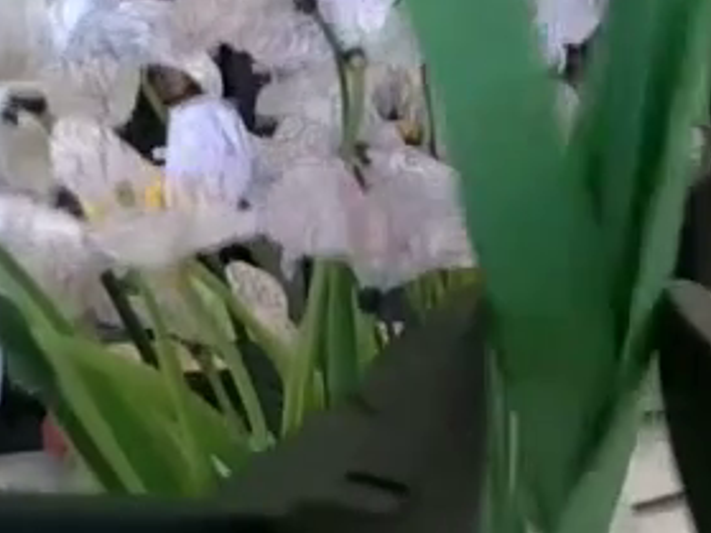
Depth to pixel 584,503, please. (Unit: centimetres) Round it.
10 cm
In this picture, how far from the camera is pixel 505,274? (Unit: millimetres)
100 mm
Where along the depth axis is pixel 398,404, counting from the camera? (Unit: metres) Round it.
0.07 m
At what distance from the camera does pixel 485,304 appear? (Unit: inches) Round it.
4 in
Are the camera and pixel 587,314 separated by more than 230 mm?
no
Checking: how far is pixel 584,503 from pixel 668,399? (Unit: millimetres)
17 mm
